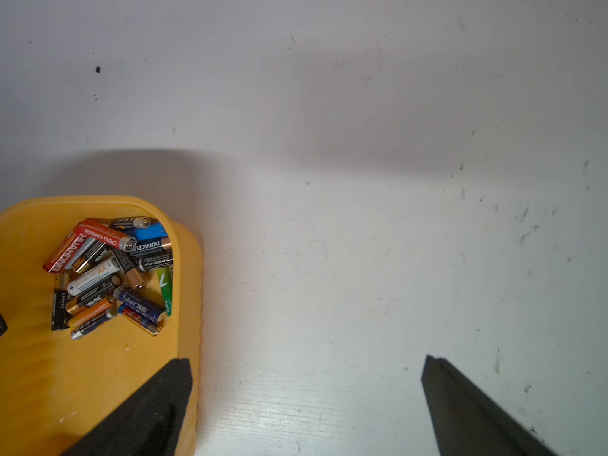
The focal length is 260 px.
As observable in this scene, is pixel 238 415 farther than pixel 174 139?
No

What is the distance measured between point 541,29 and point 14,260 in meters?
0.534

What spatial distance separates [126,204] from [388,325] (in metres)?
0.245

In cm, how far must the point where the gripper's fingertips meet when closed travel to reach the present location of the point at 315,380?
16.6

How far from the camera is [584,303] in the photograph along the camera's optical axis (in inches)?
9.34

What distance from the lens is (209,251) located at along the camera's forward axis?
0.251 metres

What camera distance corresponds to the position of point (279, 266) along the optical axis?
9.74 inches

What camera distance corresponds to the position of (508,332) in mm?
237

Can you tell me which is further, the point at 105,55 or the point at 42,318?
the point at 105,55

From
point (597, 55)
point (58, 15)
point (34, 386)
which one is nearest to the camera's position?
point (34, 386)

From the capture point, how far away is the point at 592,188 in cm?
24.6

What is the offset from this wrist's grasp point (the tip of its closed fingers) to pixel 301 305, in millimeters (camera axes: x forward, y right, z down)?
(149, -2, 19)

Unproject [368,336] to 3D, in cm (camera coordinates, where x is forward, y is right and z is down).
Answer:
(24.0, 6.0, 9.5)

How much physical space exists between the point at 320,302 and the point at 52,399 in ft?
0.873

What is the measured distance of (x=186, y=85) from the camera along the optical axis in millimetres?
267

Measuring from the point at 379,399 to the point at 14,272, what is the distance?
0.335 meters

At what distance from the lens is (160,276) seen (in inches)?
9.54

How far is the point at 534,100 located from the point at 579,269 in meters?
0.158

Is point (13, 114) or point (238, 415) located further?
point (13, 114)

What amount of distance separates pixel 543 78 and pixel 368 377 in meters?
0.325

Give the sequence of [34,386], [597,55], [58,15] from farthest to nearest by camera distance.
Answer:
1. [58,15]
2. [597,55]
3. [34,386]

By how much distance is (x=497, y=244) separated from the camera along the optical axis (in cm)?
24.3

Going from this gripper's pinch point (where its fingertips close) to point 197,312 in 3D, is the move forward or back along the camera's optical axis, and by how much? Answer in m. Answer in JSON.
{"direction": "forward", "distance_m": 0.133}

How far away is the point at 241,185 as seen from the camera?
25.5 centimetres

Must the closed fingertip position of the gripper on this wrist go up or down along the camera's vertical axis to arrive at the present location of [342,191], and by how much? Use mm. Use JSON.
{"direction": "up", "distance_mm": 84}

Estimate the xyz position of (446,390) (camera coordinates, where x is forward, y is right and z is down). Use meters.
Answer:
(0.086, 0.048, 0.051)

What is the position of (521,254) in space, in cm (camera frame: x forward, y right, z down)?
(24.2, 20.6, 2.4)
